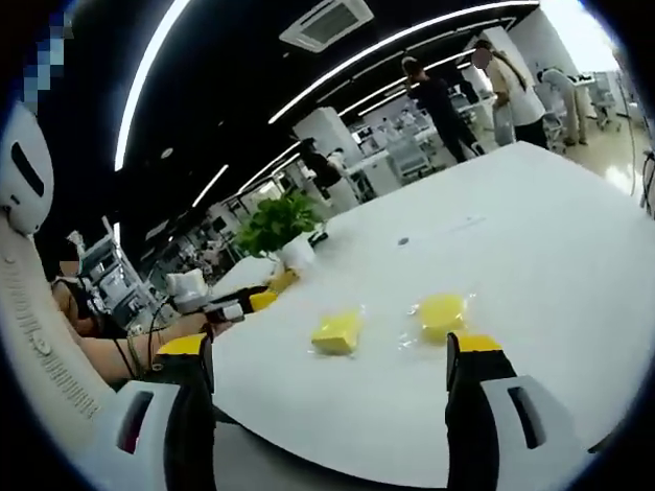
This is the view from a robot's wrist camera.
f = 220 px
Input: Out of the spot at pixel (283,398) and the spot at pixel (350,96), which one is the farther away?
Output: I'd go with the spot at pixel (350,96).
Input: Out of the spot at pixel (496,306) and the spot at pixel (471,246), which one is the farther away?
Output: I'd go with the spot at pixel (471,246).
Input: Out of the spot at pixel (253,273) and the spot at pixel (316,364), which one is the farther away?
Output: I'd go with the spot at pixel (253,273).
